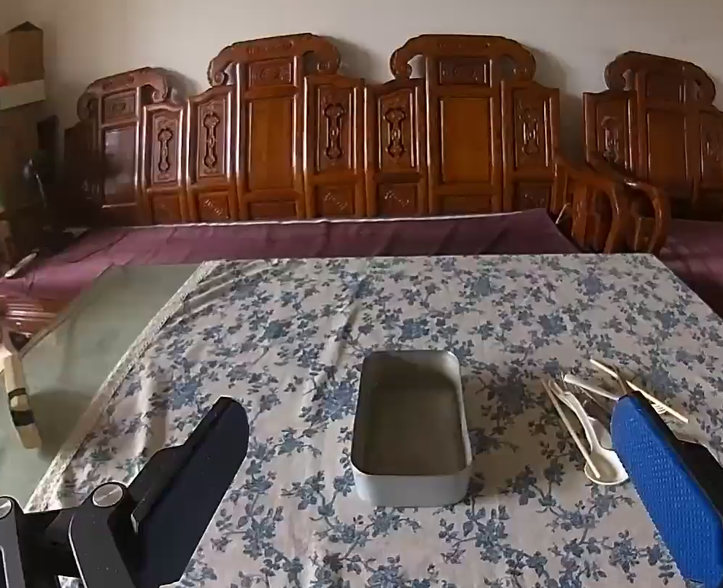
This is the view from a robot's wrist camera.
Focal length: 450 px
**what is distance between the grey rectangular tin at column 412, row 429 and pixel column 316, row 135
Give it in centimeters. Reply in plain English.**
The vector from the grey rectangular tin at column 412, row 429 to pixel column 316, row 135 has a length of 127.7 centimetres.

**farther from camera: the blue-flowered cloth at column 430, row 578 or pixel column 582, row 392? Reply in plain English.**
Between pixel column 582, row 392 and the blue-flowered cloth at column 430, row 578, the one that lies farther from the camera is pixel column 582, row 392.

**For this image, determine the depth of pixel column 670, row 462. Give it in centimeters. Reply in plain English.**
The depth at pixel column 670, row 462 is 7.7 centimetres.

**Give me the range from the camera to the carved wooden sofa at column 357, row 156. Give it in centimeters. Reply in plain English.**
In camera coordinates, the carved wooden sofa at column 357, row 156 has a depth of 155.3 centimetres.

**What's the distance to the grey rectangular tin at column 412, row 429 from the camera position (centimeters)? Reply in plain English.**
The grey rectangular tin at column 412, row 429 has a depth from the camera of 53.2 centimetres.

**What's the z-distance of pixel column 281, row 516 from the camera (centimeters)? Reply in plain English.**
The camera is separated from pixel column 281, row 516 by 42.8 centimetres.

**Please report the distance between the lens and pixel column 303, row 32. Give it in centimeters. Reply in plain English.**
The distance between the lens and pixel column 303, row 32 is 146.4 centimetres.

**Which lies at a shorter distance from the camera: pixel column 316, row 135 or pixel column 704, row 494? Reply in plain English.**
The nearer to the camera, of pixel column 316, row 135 and pixel column 704, row 494, is pixel column 704, row 494.

